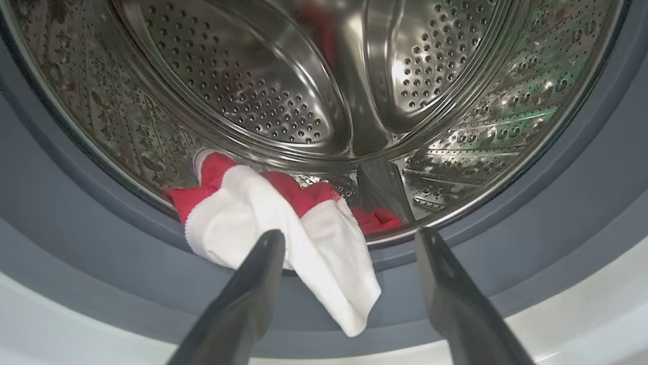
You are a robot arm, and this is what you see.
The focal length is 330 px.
depth of the soft red-and-white garment at x=233, y=219 ... 20.1 cm.
depth of the point at x=575, y=188 ... 15.6 cm.
depth of the point at x=433, y=247 ... 8.7 cm.
depth of the point at x=313, y=277 ... 18.2 cm.
depth of the point at x=38, y=306 ... 16.7 cm.
depth of the point at x=38, y=84 ... 19.1 cm.
straight-line distance the point at x=598, y=311 to the soft red-and-white garment at x=233, y=219 ... 23.5 cm.
